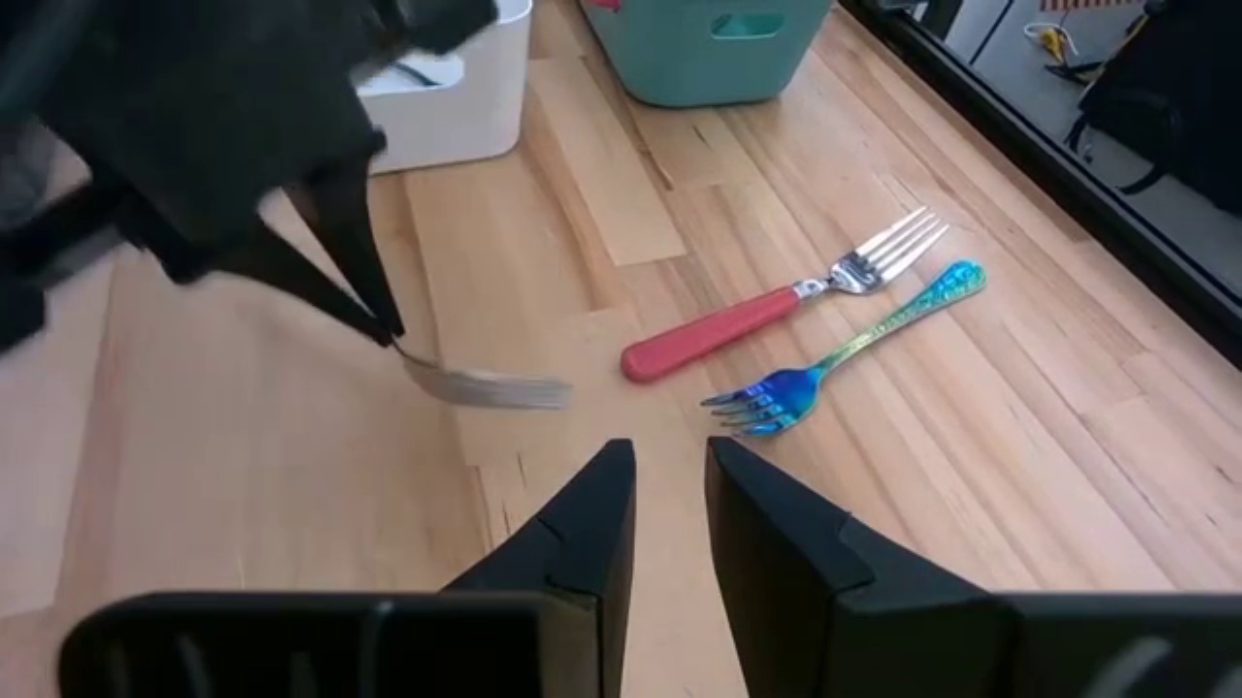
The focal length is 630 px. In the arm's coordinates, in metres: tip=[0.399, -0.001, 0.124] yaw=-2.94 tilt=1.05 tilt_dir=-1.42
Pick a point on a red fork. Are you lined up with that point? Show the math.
Red fork: pixel (715, 336)
Going straight down, the gripper lands at: (613, 657)
Error right in the picture ≈ 0.045 m
Error up in the picture ≈ 0.138 m
Picture right, in the arm's axes = (cos(yaw), sin(yaw)) = (cos(-2.94), sin(-2.94)) = (-0.980, -0.200)
Picture up, in the arm's axes = (-sin(yaw), cos(yaw)) = (0.200, -0.980)
Move = error right × picture right + error up × picture up = 0.045 × (-0.980, -0.200) + 0.138 × (0.200, -0.980) = (-0.016, -0.144) m
Target = tip + move = (0.399, -0.001) + (-0.016, -0.144) = (0.383, -0.145) m
Distance to move = √((-0.016)² + (-0.144)²) = 0.145 m
Lined up (within 0.02 m)? 0.145 ≥ 0.02, so no
